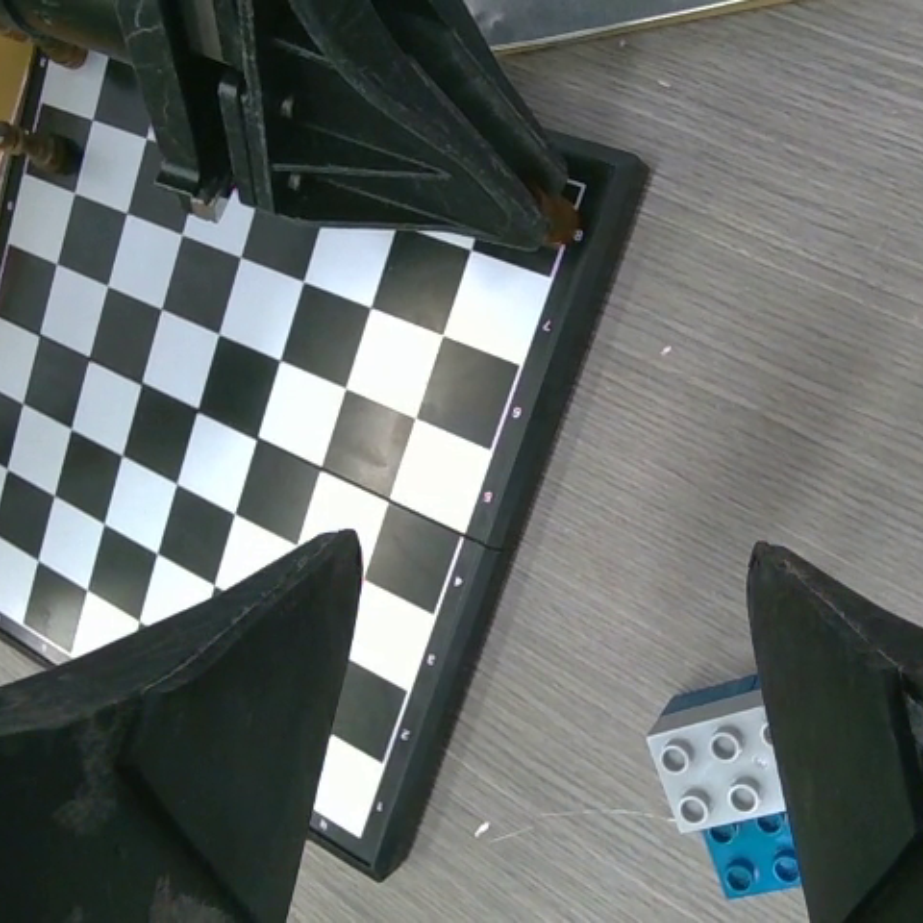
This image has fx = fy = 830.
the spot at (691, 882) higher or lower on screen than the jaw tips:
lower
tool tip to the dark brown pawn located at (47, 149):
329 millimetres
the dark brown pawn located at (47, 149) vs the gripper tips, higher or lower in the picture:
higher
